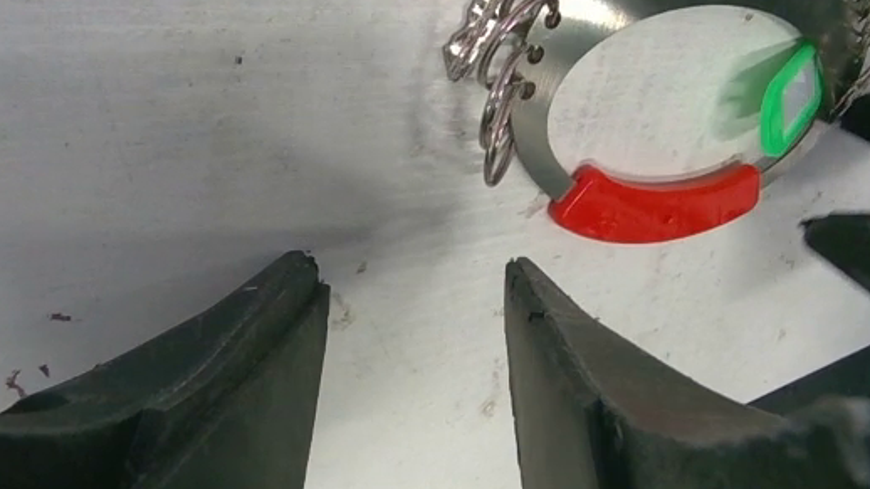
Query: After a quarter turn to the right, which edge would the red curved segment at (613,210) be closer to, the top or bottom?
Result: Bottom
Query: If the red curved segment were knocked straight sideways toward the closer of the photo's left and right edges, which edge would it head for, left or right?
Result: Right
